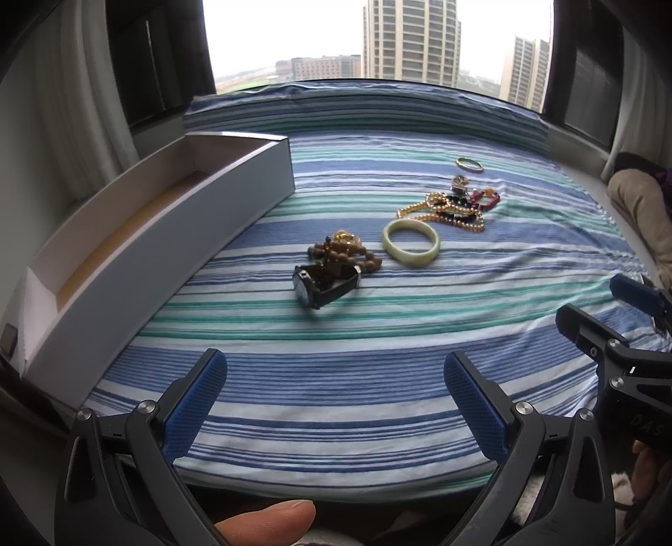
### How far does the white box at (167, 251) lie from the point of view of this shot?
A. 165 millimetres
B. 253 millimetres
B.

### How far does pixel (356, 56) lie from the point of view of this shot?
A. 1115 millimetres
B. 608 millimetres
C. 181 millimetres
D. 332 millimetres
B.

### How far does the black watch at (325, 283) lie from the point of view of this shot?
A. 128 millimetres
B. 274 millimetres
B.

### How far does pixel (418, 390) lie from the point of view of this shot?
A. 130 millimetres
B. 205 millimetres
B.

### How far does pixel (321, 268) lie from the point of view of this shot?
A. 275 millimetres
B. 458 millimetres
A.

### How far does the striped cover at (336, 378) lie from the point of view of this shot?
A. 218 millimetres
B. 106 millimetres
A.

